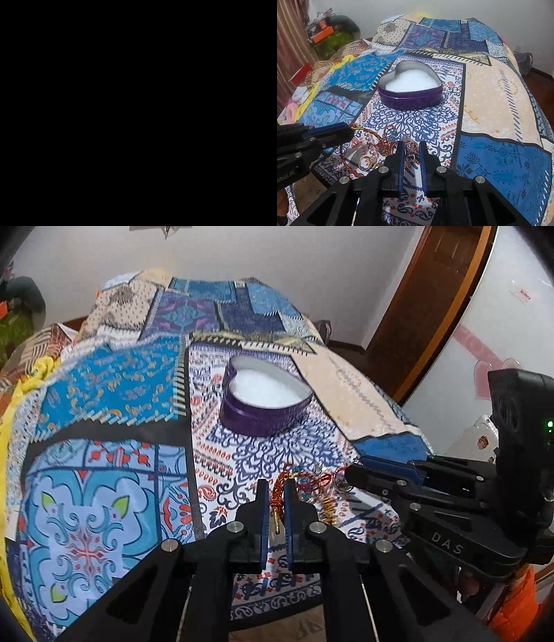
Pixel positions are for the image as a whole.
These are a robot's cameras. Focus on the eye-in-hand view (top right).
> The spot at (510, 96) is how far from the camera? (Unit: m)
About 0.202 m.
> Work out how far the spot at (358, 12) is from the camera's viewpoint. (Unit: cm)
About 116.6 cm.
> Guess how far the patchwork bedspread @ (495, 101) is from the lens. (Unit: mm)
About 196 mm.
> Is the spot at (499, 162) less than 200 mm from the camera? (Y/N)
Y.
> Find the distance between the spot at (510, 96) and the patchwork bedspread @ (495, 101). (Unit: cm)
About 5.0 cm.
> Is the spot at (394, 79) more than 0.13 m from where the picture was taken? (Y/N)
Y.
